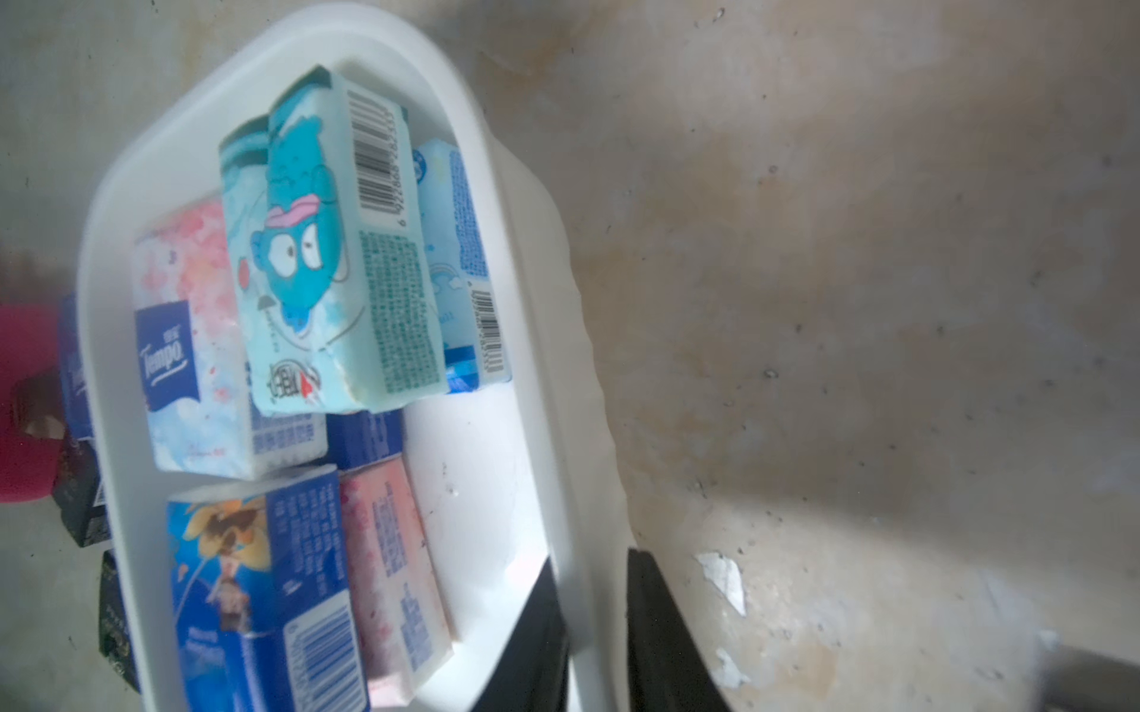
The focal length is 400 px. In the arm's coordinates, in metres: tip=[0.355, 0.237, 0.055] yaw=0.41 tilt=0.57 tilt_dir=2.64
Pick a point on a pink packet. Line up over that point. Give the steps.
Pink packet: at (396, 568)
Going straight down, the gripper lands at: (631, 506)
Error right in the image ≈ -0.083 m
Error up in the image ≈ -0.026 m
Image right, in the arm's axes = (cos(yaw), sin(yaw)) = (cos(0.41), sin(0.41)) = (0.917, 0.399)
Image up, in the arm's axes = (-sin(yaw), cos(yaw)) = (-0.399, 0.917)
Move = error right × image right + error up × image up = -0.083 × (0.917, 0.399) + (-0.026) × (-0.399, 0.917) = (-0.066, -0.057) m
Goal = tip + move = (0.355, 0.237) + (-0.066, -0.057) = (0.289, 0.180) m
Length of the move = √((-0.066)² + (-0.057)²) = 0.087 m
Lined up before the move (within 0.02 m)? 0.087 ≥ 0.02, so no
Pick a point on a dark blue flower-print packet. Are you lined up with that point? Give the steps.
Dark blue flower-print packet: at (259, 591)
Going straight down, the gripper lands at: (631, 506)
Error right in the image ≈ -0.090 m
Error up in the image ≈ -0.013 m
Image right, in the arm's axes = (cos(yaw), sin(yaw)) = (cos(0.41), sin(0.41)) = (0.917, 0.399)
Image up, in the arm's axes = (-sin(yaw), cos(yaw)) = (-0.399, 0.917)
Move = error right × image right + error up × image up = -0.090 × (0.917, 0.399) + (-0.013) × (-0.399, 0.917) = (-0.077, -0.048) m
Goal = tip + move = (0.355, 0.237) + (-0.077, -0.048) = (0.278, 0.189) m
Length of the move = √((-0.077)² + (-0.048)²) = 0.091 m
Lined up (within 0.02 m)? 0.091 ≥ 0.02, so no
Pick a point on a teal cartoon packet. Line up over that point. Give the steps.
Teal cartoon packet: at (322, 247)
Going straight down, the gripper lands at: (631, 506)
Error right in the image ≈ -0.053 m
Error up in the image ≈ 0.071 m
Image right, in the arm's axes = (cos(yaw), sin(yaw)) = (cos(0.41), sin(0.41)) = (0.917, 0.399)
Image up, in the arm's axes = (-sin(yaw), cos(yaw)) = (-0.399, 0.917)
Move = error right × image right + error up × image up = -0.053 × (0.917, 0.399) + 0.071 × (-0.399, 0.917) = (-0.077, 0.044) m
Goal = tip + move = (0.355, 0.237) + (-0.077, 0.044) = (0.278, 0.281) m
Length of the move = √((-0.077)² + 0.044²) = 0.089 m
Lined up before the move (within 0.02 m)? 0.089 ≥ 0.02, so no
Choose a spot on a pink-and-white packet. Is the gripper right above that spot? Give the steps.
Pink-and-white packet: at (185, 345)
Going straight down, the gripper lands at: (631, 506)
Error right in the image ≈ -0.126 m
Error up in the image ≈ 0.051 m
Image right, in the arm's axes = (cos(yaw), sin(yaw)) = (cos(0.41), sin(0.41)) = (0.917, 0.399)
Image up, in the arm's axes = (-sin(yaw), cos(yaw)) = (-0.399, 0.917)
Move = error right × image right + error up × image up = -0.126 × (0.917, 0.399) + 0.051 × (-0.399, 0.917) = (-0.136, -0.004) m
Goal = tip + move = (0.355, 0.237) + (-0.136, -0.004) = (0.219, 0.233) m
Length of the move = √((-0.136)² + (-0.004)²) = 0.136 m
Lined up (within 0.02 m)? 0.136 ≥ 0.02, so no
